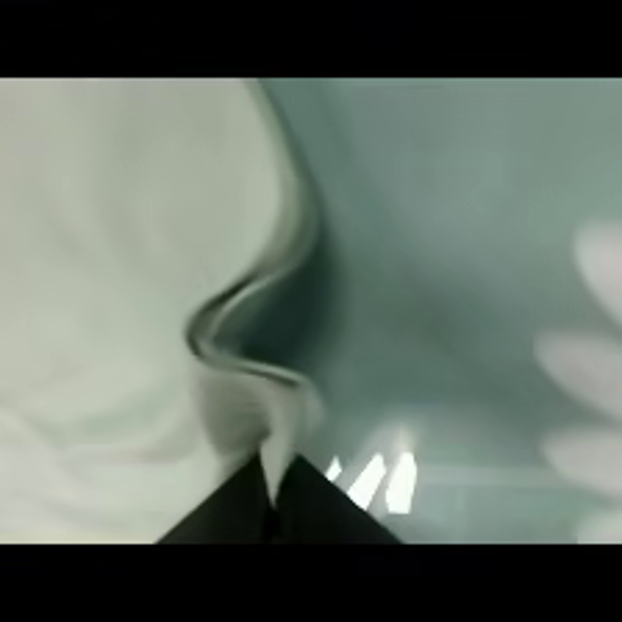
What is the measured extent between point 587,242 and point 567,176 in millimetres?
13

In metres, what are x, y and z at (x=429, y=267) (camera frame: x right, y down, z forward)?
(0.035, -0.017, 0.138)

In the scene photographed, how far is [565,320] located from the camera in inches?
5.04

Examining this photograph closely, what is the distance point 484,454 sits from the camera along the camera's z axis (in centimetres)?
16.1

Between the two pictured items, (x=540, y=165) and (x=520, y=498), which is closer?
(x=540, y=165)

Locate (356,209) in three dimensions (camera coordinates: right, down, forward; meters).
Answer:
(0.019, -0.030, 0.138)

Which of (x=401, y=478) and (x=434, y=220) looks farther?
(x=401, y=478)

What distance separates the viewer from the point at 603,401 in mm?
134

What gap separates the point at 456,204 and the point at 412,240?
13mm

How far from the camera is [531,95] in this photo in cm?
10.5

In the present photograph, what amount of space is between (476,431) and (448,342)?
26mm

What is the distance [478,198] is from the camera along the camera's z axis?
122 mm

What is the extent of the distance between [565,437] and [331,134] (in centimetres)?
8.6

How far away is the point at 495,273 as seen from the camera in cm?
13.0

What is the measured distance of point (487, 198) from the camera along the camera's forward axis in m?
0.121

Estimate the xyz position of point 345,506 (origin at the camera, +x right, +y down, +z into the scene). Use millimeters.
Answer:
(18, 38, 151)

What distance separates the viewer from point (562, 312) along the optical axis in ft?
0.417

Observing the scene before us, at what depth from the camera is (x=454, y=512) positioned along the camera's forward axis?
0.172 meters

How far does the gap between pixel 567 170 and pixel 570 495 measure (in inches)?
3.19

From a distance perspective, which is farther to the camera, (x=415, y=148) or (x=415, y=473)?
(x=415, y=473)

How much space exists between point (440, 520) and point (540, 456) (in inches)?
1.41
